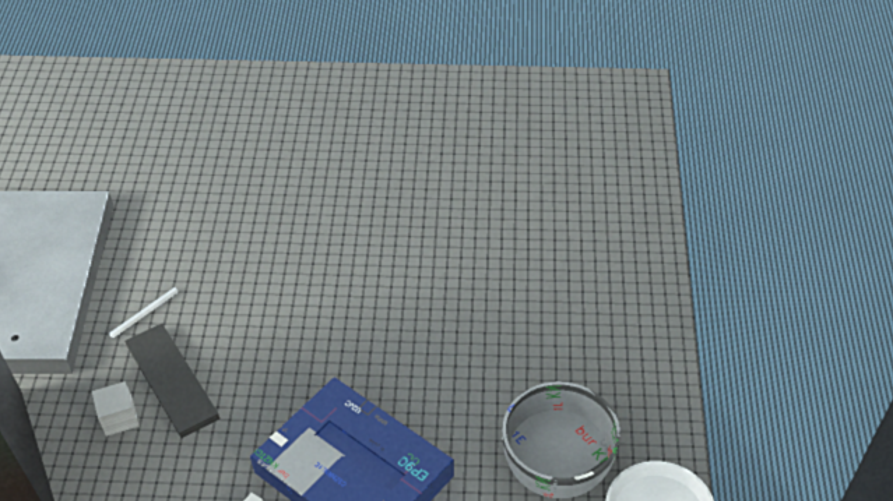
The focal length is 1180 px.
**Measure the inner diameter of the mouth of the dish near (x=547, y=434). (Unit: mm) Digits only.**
64

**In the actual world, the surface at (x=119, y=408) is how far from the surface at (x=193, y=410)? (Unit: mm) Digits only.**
43

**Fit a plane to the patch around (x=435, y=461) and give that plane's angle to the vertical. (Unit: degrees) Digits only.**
90

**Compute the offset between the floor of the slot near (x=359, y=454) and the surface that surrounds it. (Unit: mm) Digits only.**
3

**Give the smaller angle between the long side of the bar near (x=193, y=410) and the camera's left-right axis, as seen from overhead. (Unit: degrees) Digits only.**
58

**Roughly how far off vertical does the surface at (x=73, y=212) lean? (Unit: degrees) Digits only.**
90

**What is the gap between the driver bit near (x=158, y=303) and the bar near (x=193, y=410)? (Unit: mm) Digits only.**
11

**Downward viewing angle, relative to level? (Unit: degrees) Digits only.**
49

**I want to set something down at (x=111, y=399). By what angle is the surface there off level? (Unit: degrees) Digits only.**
0

